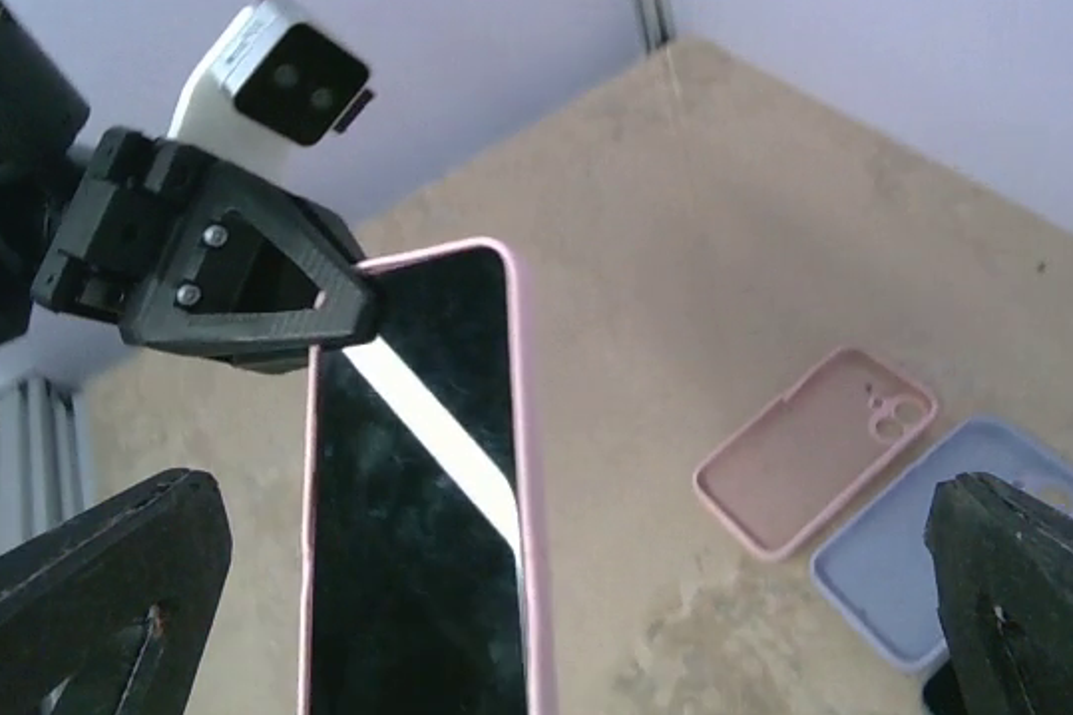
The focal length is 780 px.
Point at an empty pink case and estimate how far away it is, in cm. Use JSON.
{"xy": [821, 451], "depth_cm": 48.9}
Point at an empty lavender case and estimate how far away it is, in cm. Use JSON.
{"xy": [888, 560], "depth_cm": 43.1}
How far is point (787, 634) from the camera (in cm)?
42.0
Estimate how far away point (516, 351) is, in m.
0.215
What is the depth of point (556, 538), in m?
0.493
